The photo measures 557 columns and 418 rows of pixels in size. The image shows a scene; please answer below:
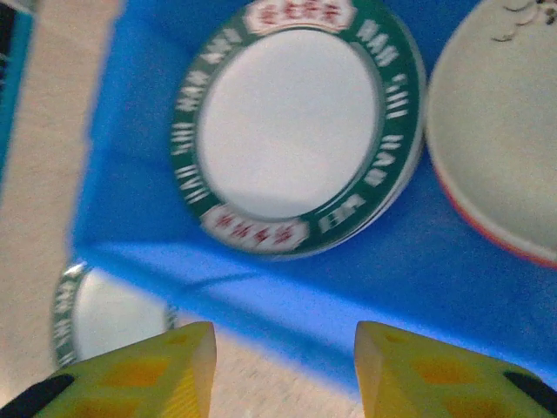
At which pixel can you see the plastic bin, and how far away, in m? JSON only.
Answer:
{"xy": [262, 288], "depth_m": 0.211}

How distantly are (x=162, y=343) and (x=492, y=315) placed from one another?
0.18 meters

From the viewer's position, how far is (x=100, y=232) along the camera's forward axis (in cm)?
22.9

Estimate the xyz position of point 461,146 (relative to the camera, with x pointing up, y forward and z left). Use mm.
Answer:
(35, 181, -97)

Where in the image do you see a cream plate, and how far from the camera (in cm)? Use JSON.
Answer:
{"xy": [496, 122], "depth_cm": 18.1}

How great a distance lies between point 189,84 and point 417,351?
24.4 cm

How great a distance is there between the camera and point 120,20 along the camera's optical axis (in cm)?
22.1

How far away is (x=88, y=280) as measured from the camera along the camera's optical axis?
34.9 cm

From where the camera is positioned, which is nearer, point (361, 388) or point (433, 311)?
point (361, 388)

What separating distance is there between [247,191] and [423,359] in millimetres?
189

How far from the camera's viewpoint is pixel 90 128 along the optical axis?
22.6 cm

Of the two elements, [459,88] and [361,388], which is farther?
[459,88]

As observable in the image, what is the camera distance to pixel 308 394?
0.24 meters

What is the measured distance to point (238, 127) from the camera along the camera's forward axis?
25.6 centimetres

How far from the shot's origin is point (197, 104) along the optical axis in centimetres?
25.8

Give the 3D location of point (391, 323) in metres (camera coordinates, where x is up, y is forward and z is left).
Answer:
(-0.068, 0.209, -0.069)

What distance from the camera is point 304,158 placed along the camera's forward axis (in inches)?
9.09

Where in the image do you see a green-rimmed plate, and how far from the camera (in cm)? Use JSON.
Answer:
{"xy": [291, 131], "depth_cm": 23.8}

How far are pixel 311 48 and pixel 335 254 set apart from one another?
0.467ft

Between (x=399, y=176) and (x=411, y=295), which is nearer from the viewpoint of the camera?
(x=399, y=176)
